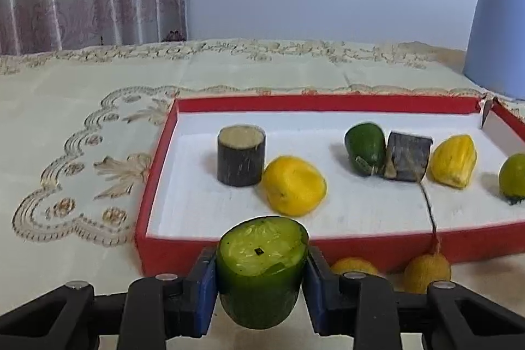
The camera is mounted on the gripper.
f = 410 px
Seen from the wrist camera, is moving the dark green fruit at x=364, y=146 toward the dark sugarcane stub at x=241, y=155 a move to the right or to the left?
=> left
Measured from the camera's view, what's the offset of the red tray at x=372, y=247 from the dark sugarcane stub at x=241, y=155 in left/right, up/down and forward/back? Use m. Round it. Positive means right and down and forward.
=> (0.07, 0.05, -0.08)
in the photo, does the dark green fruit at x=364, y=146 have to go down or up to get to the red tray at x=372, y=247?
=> down
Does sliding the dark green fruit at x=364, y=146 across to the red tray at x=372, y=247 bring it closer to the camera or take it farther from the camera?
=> closer
